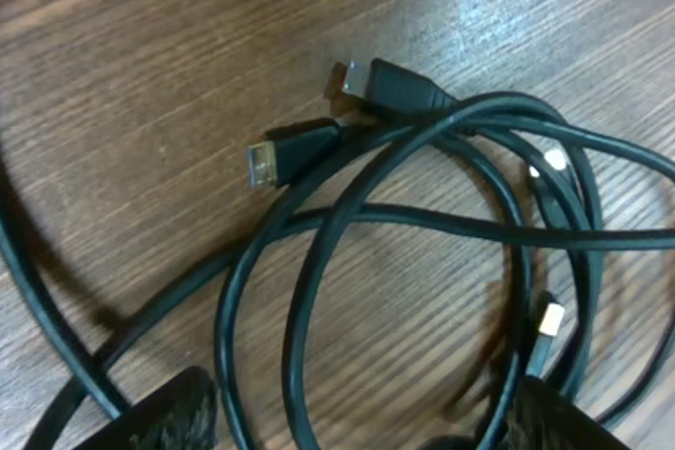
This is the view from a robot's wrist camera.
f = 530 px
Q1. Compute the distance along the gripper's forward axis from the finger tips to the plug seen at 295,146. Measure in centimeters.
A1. 6.5

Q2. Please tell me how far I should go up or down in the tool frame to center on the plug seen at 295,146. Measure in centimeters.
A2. up: 2.5

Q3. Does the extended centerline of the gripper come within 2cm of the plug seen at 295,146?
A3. Nope.

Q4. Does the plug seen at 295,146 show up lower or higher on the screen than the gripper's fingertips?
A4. Higher.

